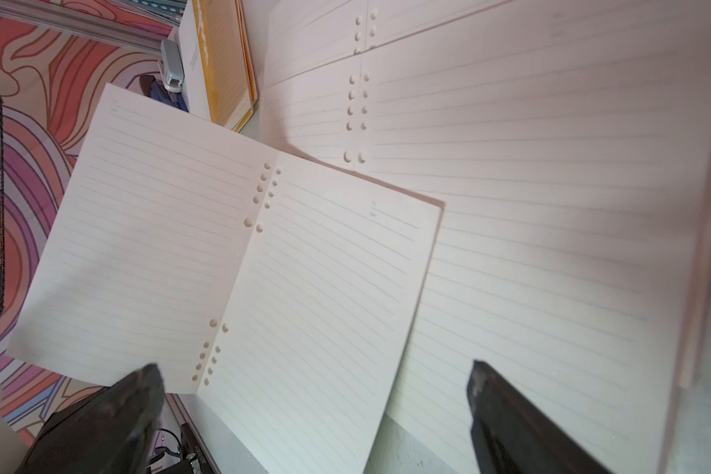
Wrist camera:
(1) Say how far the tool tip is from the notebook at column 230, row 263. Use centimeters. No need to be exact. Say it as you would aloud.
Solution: twenty-one centimetres
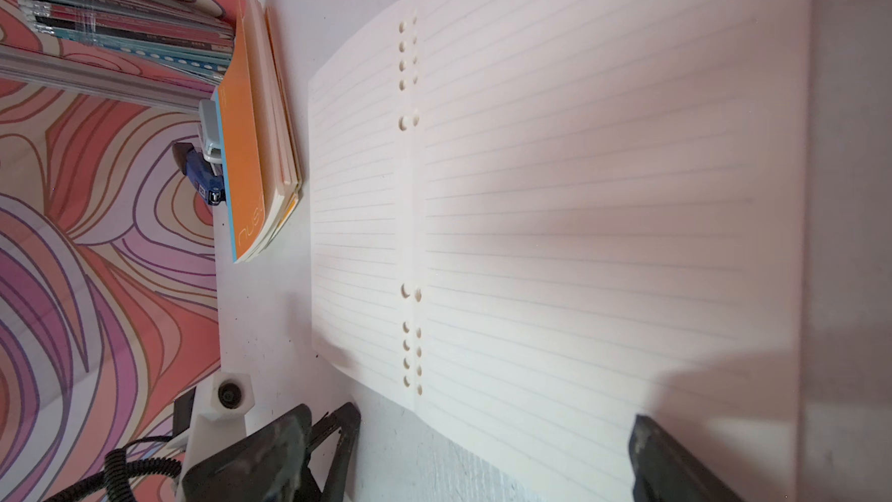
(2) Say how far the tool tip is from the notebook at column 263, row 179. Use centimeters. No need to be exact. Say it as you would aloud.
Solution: thirty centimetres
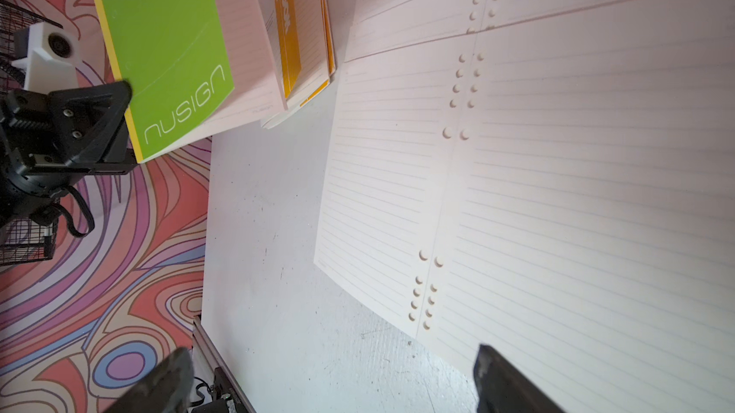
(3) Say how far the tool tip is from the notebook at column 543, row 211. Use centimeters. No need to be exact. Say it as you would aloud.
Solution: fifteen centimetres
